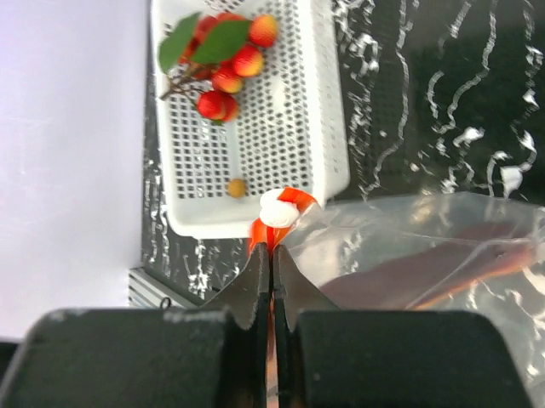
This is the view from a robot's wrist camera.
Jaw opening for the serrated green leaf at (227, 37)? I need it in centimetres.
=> I'd say 4.0 centimetres.
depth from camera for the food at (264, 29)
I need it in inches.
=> Roughly 15.9 inches from the viewpoint.
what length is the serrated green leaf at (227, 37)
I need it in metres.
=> It's about 0.067 metres long.
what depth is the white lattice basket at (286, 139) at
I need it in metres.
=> It's 0.429 metres away.
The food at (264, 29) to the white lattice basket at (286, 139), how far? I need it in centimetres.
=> I'd say 13.6 centimetres.
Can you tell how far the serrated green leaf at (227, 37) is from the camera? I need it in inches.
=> Approximately 15.1 inches.
